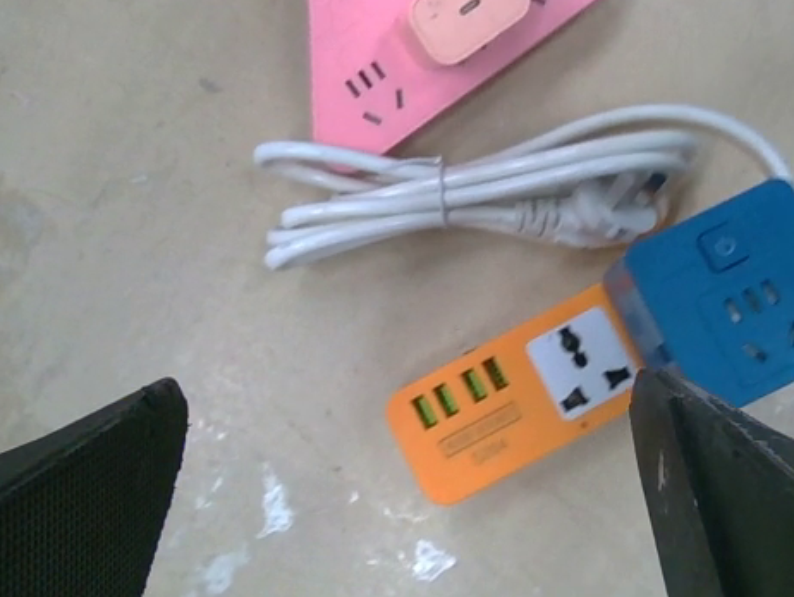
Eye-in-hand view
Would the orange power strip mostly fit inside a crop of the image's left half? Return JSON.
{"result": "no"}
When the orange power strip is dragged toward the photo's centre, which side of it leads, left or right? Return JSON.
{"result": "left"}
